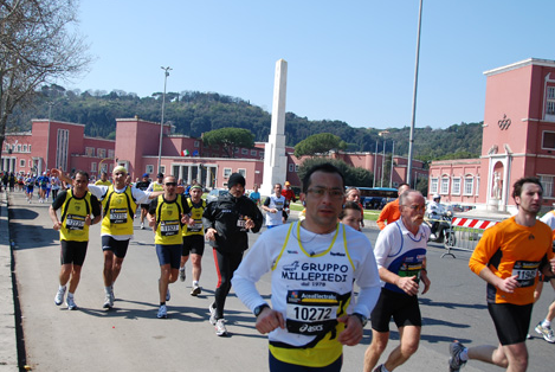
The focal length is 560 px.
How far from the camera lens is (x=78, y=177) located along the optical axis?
7944 mm

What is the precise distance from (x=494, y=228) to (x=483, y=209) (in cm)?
5370

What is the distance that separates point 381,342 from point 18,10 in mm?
10716

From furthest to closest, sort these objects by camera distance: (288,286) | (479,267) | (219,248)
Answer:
(219,248), (479,267), (288,286)

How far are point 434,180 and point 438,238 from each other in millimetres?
52029

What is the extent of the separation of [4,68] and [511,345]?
102ft

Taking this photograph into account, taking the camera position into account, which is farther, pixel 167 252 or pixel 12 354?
pixel 167 252

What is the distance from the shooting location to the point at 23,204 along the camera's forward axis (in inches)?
1324

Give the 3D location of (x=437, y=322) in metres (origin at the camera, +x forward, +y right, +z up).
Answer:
(8.16, 2.30, -1.97)

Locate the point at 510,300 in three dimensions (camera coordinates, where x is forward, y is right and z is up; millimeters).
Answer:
(4392, 1792, -881)

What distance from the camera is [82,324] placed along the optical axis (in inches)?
278

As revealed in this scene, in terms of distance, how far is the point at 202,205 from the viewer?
1049 cm

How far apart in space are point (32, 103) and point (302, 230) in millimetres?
37663

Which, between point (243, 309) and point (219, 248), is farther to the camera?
point (243, 309)

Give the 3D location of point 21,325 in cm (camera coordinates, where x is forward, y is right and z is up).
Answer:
(686, -318, -173)

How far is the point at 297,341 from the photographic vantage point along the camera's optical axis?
295cm

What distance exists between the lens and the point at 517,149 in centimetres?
5210

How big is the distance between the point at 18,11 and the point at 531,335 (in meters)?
11.1

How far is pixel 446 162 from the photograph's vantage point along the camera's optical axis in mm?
68734

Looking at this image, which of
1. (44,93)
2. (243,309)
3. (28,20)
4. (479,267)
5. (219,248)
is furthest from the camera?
(44,93)

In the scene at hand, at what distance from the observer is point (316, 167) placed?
3.25 m

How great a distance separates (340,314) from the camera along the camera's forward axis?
10.0 ft

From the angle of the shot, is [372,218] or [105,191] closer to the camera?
[105,191]
